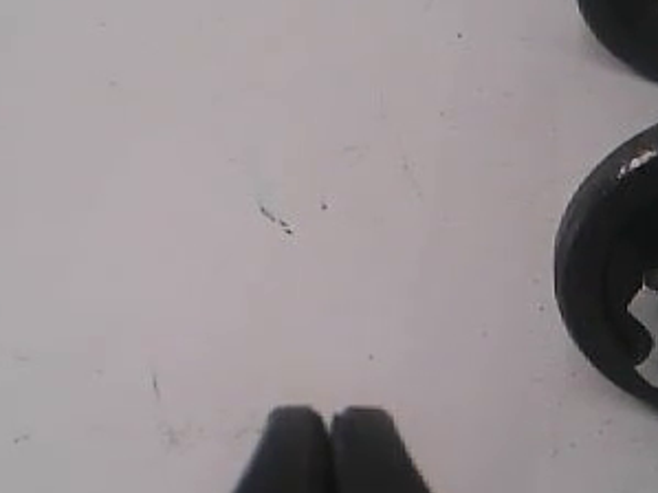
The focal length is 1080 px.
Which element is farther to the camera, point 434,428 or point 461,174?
point 461,174

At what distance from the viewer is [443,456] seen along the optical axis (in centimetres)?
26.9

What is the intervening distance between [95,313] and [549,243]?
136 millimetres

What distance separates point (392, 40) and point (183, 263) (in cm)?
13.4

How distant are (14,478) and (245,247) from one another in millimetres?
91

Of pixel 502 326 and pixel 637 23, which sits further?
pixel 637 23

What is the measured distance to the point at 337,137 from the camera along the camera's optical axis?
13.53 inches

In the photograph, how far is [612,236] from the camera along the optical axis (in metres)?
0.262

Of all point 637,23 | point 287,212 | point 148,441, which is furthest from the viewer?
point 637,23

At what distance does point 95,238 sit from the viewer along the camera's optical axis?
29.7cm

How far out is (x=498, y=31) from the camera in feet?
1.313

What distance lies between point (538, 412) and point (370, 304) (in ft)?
0.172

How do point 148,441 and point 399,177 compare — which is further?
point 399,177

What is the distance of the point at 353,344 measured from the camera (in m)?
0.288

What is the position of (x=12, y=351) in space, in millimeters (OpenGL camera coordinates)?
(-78, -26, -267)

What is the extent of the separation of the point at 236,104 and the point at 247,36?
0.124 feet

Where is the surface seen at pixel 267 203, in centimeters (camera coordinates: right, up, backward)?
(-1.8, 1.3, -31.7)

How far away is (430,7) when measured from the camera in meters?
0.405

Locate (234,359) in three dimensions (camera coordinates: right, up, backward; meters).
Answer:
(-0.024, -0.029, -0.278)

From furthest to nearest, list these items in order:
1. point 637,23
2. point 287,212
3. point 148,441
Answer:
1. point 637,23
2. point 287,212
3. point 148,441

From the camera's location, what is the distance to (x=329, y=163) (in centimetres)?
33.4

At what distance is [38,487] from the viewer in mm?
245

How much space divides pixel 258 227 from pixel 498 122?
100 millimetres
